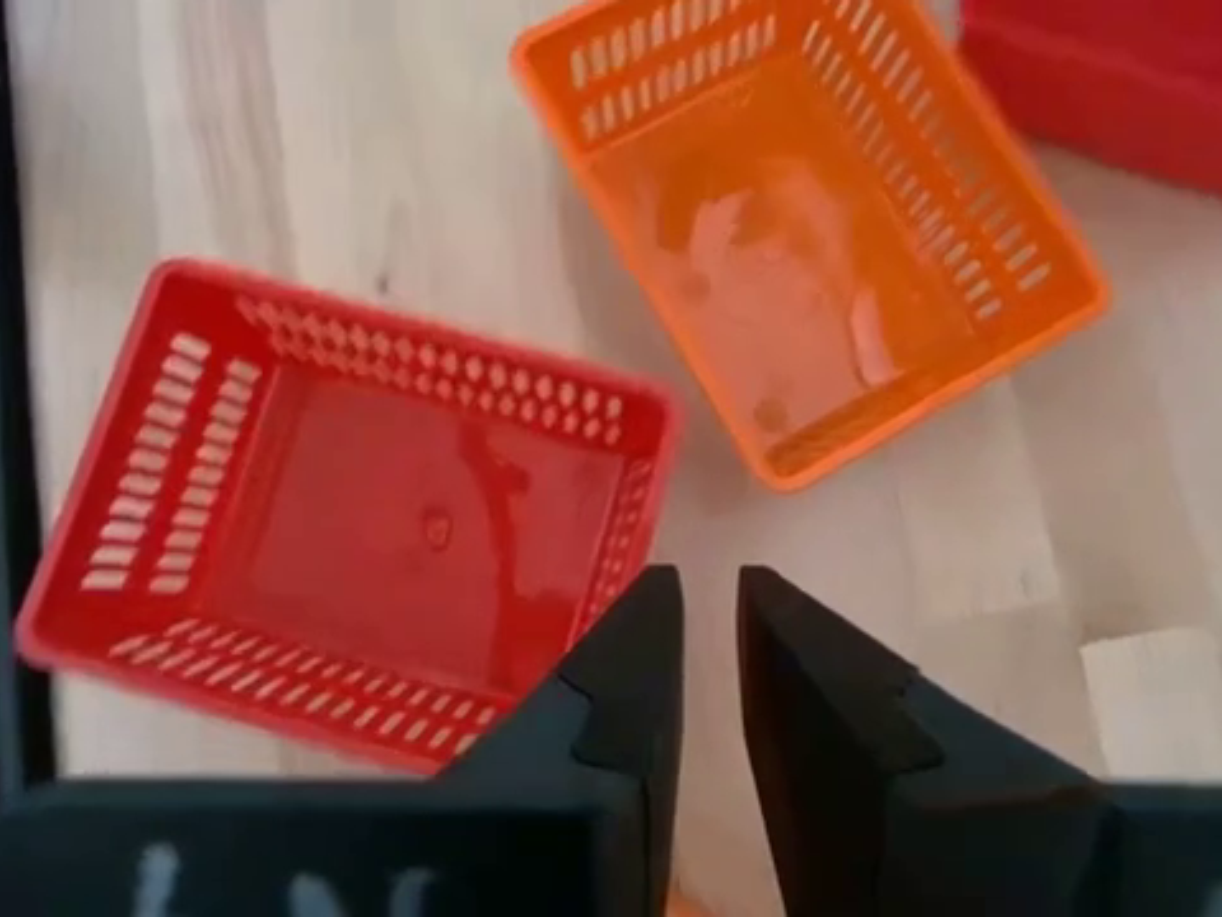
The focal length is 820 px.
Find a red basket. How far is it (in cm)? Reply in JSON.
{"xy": [360, 520], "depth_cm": 26.8}
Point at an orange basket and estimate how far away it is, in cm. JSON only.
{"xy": [851, 250], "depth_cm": 28.3}
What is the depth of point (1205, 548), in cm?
26.9
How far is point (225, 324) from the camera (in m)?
0.25
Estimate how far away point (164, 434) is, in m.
0.24
